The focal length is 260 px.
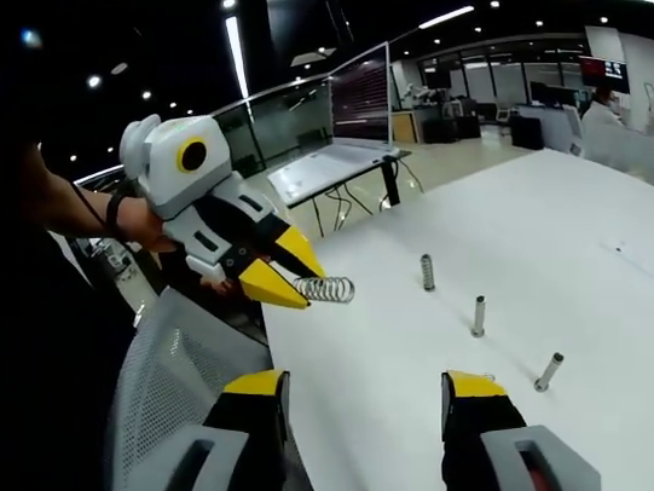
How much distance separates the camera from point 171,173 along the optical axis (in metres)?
0.154

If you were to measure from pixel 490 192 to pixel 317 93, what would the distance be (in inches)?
234.79

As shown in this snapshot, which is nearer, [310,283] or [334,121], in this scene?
[310,283]

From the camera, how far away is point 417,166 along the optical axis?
347.8 cm

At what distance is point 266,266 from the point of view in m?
0.172

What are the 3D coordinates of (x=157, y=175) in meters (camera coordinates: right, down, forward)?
(-0.122, -0.051, 0.149)

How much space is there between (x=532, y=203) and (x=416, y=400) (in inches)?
20.12

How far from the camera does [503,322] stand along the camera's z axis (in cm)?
24.8

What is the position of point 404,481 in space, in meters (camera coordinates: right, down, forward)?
(0.060, 0.208, 0.145)

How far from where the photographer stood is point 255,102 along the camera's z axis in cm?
518.9

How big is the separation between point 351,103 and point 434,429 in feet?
2.284

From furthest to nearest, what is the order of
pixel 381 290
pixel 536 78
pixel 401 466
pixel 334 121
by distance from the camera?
pixel 536 78
pixel 334 121
pixel 381 290
pixel 401 466

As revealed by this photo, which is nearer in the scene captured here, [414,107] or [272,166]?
[414,107]

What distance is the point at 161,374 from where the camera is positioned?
7.94 inches

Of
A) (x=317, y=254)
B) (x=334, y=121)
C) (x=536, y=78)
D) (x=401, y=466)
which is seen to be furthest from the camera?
(x=536, y=78)

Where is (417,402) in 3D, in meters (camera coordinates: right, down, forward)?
(0.089, 0.159, 0.213)

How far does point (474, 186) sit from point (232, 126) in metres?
6.067

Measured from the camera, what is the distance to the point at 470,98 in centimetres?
405.8

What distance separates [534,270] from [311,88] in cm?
629.3

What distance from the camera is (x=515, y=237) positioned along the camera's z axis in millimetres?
369

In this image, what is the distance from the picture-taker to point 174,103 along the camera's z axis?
4.083 meters

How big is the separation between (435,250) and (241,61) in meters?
5.306

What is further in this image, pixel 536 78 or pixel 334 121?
pixel 536 78
